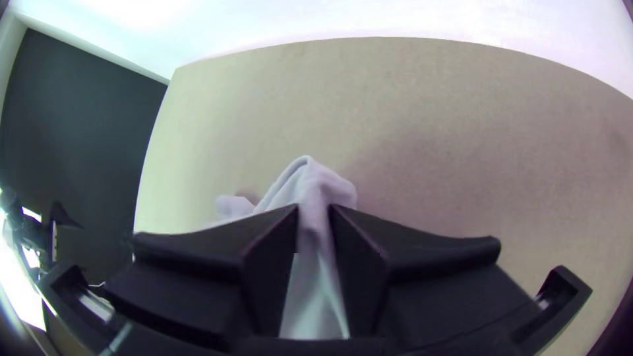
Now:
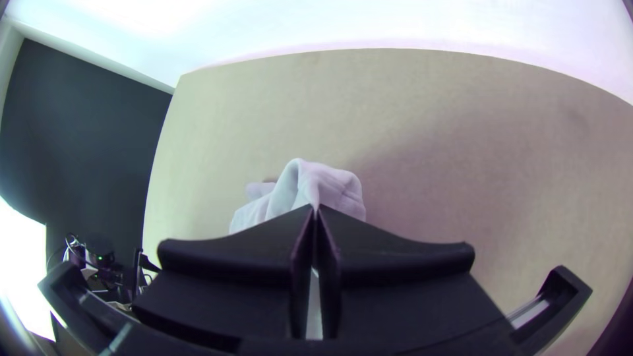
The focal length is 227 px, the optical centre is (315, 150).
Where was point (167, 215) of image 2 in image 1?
[154, 214]
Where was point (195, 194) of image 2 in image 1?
[177, 197]
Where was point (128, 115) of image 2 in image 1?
[128, 108]
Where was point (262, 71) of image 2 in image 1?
[246, 65]
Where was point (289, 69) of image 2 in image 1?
[273, 62]
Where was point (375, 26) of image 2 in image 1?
[372, 10]
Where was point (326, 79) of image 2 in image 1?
[311, 73]
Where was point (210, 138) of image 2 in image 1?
[193, 138]
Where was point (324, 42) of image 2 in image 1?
[313, 31]
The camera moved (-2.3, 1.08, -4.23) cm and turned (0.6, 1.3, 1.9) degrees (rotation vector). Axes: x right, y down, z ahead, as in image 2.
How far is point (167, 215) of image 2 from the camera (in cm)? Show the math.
Match in image 1: (154, 214)
Lens distortion: too large to triangulate
Depth ≈ 46.0 cm
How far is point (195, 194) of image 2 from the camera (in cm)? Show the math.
Match in image 1: (177, 197)
Lens distortion: too large to triangulate
Depth ≈ 37.4 cm
